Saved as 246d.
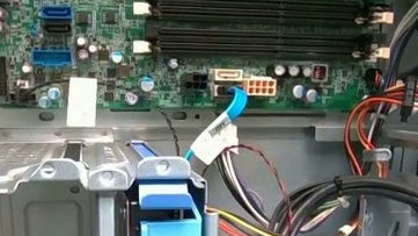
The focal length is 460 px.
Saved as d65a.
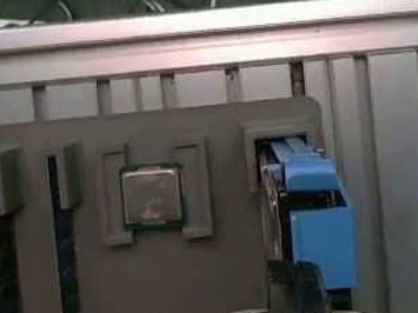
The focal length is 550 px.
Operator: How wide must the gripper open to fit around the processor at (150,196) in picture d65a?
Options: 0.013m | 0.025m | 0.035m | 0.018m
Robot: 0.035m
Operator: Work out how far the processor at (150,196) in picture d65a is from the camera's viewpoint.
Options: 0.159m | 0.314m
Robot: 0.314m
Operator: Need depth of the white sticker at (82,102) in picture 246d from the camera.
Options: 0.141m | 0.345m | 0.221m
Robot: 0.221m
